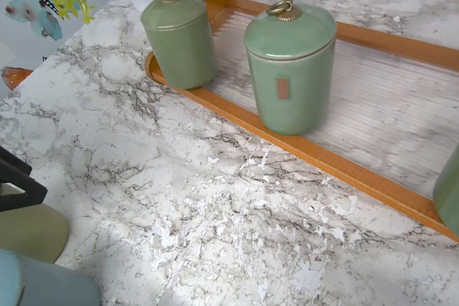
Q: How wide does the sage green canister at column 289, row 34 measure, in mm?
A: 74 mm.
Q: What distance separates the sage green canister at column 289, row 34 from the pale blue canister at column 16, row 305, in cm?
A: 28 cm.
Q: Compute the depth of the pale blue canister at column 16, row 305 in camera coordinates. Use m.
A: 0.19 m.
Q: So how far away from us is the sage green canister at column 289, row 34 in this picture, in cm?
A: 21 cm.
